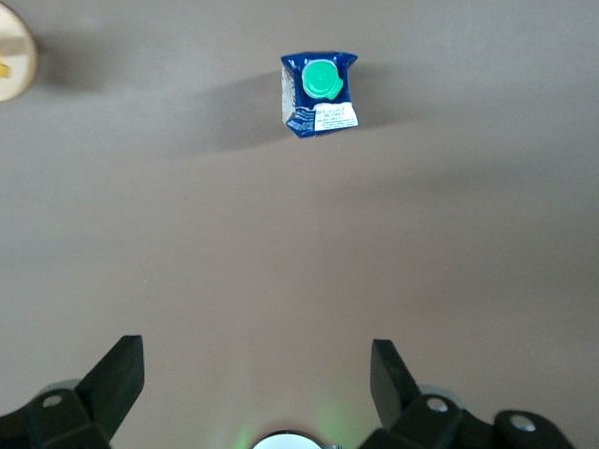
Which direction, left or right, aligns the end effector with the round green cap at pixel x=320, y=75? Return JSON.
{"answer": "right"}
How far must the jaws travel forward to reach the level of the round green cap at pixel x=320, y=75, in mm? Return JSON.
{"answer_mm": 183}
